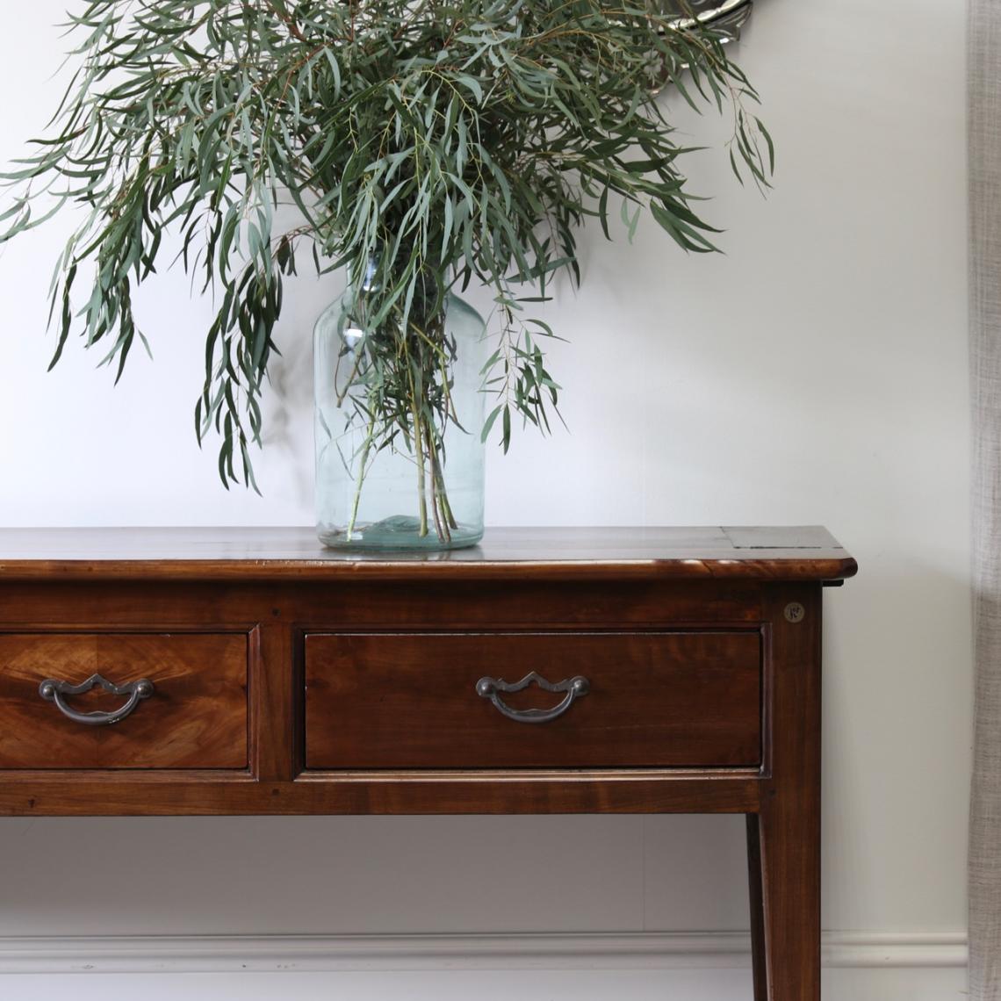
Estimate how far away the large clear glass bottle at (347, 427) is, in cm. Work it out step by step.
Endpoints: (345, 295), (345, 551)
True size ≈ 26.9 cm
Size in the image = 551 - 295 = 256 px
Focal length ≈ 2760 px
Depth = focal length · true size / size in the image = 2760 · 26.9 / 256 = 290.0 cm
